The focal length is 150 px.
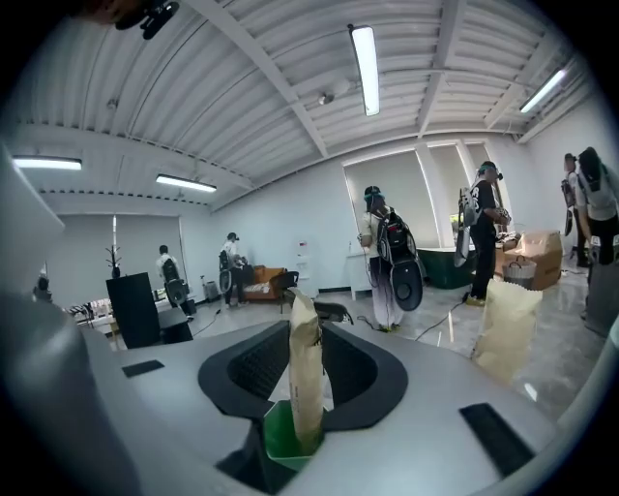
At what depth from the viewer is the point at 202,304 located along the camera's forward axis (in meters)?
3.326

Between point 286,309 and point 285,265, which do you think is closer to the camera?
point 286,309

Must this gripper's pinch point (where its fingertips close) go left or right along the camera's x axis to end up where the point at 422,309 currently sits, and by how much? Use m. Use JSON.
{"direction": "right", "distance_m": 1.428}

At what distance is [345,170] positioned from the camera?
108.91 inches

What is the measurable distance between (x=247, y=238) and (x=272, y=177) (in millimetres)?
1650

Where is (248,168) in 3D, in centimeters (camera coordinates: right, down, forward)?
(-123.7, -171.5, 276.9)

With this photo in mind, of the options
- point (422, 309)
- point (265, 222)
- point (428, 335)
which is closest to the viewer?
point (428, 335)

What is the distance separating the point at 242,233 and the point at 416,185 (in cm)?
414.4

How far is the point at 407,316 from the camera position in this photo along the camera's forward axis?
1.420 meters

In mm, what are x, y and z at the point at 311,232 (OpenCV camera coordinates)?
(115, -327, 3009)

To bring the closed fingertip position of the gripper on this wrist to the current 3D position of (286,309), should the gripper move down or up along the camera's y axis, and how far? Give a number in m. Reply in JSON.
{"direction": "down", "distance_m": 1.001}

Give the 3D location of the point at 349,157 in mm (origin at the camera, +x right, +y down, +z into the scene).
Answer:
(885, -1866, 2648)

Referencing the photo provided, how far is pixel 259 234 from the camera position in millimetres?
3488

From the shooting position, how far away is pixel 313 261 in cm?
301.5

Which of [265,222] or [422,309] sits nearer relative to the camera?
[422,309]

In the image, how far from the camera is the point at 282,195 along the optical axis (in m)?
3.225

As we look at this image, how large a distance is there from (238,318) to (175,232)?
2968 mm

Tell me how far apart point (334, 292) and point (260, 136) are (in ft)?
10.300

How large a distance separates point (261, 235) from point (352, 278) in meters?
2.320

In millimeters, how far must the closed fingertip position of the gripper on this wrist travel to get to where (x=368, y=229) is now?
1426

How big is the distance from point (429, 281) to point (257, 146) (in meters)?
3.826

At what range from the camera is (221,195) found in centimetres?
368.9

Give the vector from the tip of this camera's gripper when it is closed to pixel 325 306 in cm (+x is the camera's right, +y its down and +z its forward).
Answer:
(14.4, 36.1, 89.7)

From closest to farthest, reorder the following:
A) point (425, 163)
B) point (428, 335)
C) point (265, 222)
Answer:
point (428, 335) < point (425, 163) < point (265, 222)

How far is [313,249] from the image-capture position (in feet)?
9.864

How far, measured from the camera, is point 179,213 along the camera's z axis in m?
3.210

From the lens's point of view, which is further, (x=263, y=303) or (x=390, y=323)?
(x=263, y=303)
